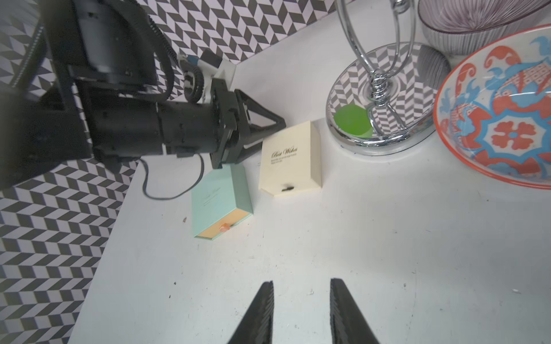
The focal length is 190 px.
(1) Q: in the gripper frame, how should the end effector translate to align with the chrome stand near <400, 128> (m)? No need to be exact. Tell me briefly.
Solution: Correction is 0.12 m to the right and 0.04 m up.
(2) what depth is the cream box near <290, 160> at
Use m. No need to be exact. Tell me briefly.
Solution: 0.26 m or so.
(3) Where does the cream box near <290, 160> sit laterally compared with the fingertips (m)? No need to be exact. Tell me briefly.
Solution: It comes to 0.01 m to the right.
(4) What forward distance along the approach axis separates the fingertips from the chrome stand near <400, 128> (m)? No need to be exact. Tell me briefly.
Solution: That'd be 0.14 m.
